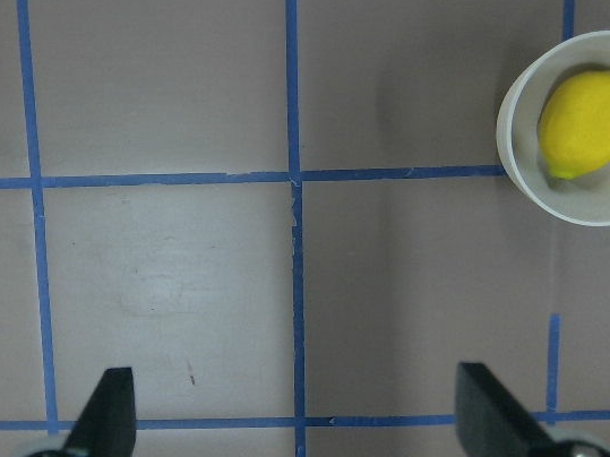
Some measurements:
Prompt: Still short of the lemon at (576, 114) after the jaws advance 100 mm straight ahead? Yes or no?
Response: yes

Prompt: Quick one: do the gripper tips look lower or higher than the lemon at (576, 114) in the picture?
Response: lower

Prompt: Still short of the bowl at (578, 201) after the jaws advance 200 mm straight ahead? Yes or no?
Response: yes

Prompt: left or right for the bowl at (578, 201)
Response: right

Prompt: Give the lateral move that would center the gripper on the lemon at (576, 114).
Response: right 24.7 cm

